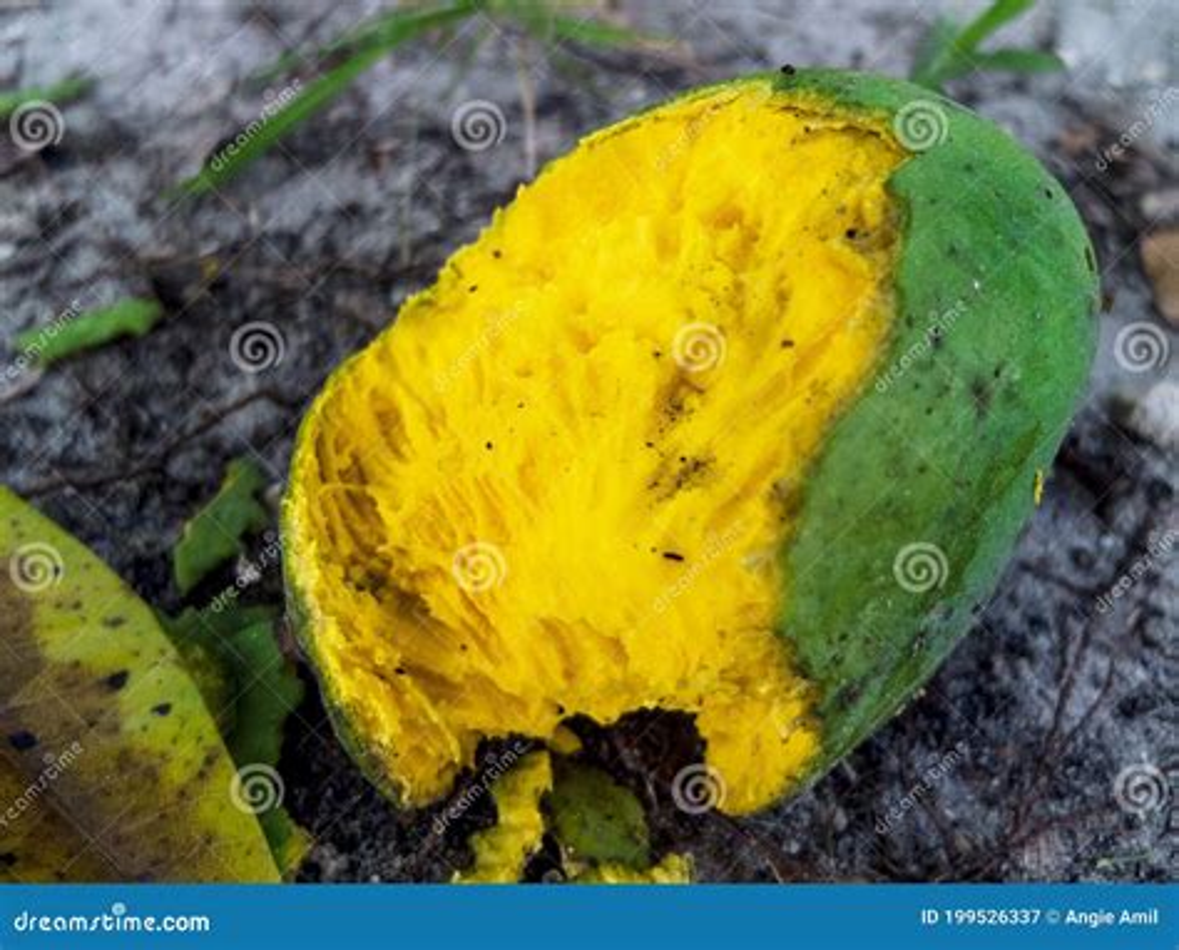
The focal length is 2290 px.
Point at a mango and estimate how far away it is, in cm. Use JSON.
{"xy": [695, 436], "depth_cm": 26.8}
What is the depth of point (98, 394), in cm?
32.9
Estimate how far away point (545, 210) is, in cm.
28.3
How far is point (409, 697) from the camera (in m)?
0.284
